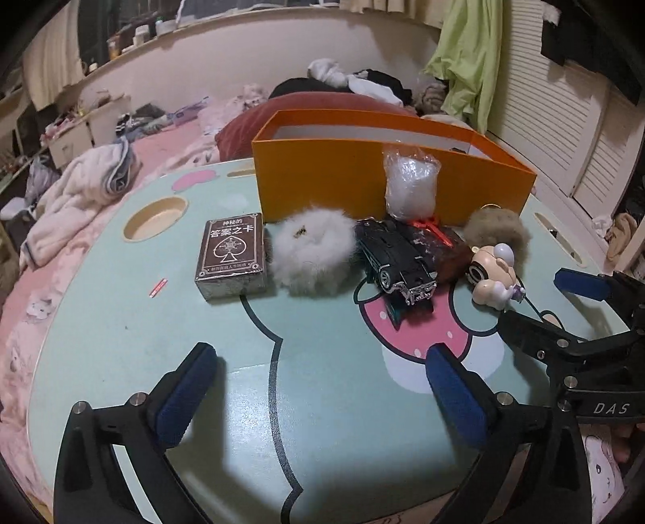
Q: Looking at this photo, what's the depth of the brown card box at 232,254? Answer in a sentence.
A: It's about 5.4 in away.
Q: Find the distance between the glossy black toy car at 397,262 and the camera. Answer in a sentence.
A: The camera is 4.9 in from the glossy black toy car at 397,262.
Q: Where along the depth axis is the white fluffy pom-pom at 313,252, counting from the camera? Tell me briefly.
A: Estimated at 5.1 in.
Q: How far does the desk at 121,322 lie from the point of view of this shot? Answer in a sentence.
A: The depth is 4.9 in.
